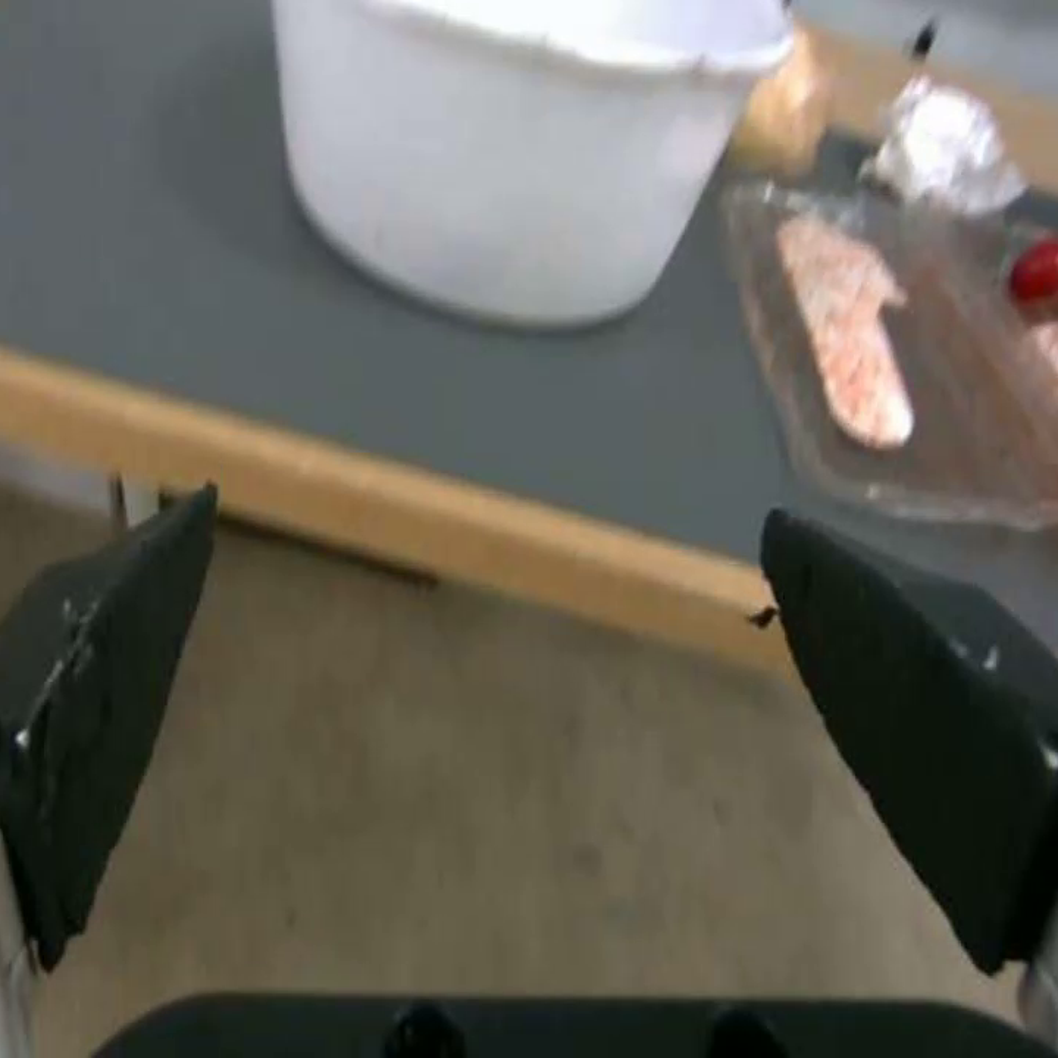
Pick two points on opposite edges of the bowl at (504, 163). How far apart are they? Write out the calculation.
Physical size ~ 17.7 cm
Edges: (287, 163), (717, 163)
Size in the image = 717 - 287 = 430 px
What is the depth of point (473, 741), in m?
1.04
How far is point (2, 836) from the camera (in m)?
0.07
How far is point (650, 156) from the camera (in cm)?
25.5
